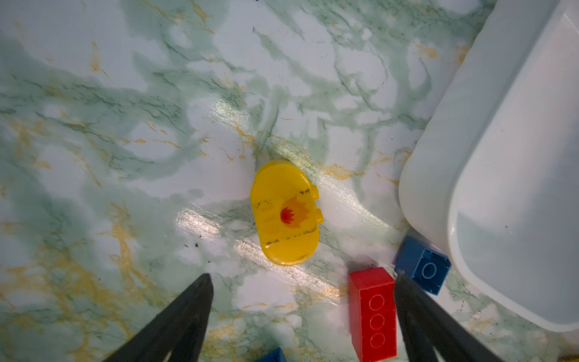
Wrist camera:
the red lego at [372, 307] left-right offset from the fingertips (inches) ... right 2.3
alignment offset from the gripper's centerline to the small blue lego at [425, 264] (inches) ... right 4.0 and down 2.1
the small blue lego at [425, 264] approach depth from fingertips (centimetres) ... 5.2
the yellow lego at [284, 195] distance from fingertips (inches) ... 2.0
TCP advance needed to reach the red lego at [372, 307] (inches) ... 1.4
